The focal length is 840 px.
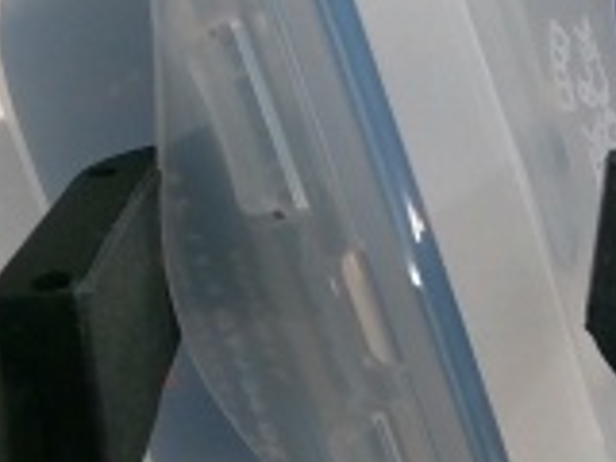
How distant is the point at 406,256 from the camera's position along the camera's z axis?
0.258ft

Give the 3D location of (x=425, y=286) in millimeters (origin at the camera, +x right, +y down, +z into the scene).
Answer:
(11, 5, 79)

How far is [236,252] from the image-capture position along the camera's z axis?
87 millimetres

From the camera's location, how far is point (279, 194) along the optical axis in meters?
0.082

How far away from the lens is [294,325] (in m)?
0.086

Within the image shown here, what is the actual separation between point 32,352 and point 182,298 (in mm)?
25

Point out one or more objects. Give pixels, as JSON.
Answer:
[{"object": "container", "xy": [440, 121]}]

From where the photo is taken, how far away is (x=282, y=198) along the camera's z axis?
8.2 cm

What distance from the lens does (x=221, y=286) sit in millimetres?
90

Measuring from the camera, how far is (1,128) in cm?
15.6

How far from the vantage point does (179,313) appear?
97mm

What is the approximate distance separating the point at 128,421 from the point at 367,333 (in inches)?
0.96

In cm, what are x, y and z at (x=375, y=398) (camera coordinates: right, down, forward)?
(0.7, 1.7, 8.4)
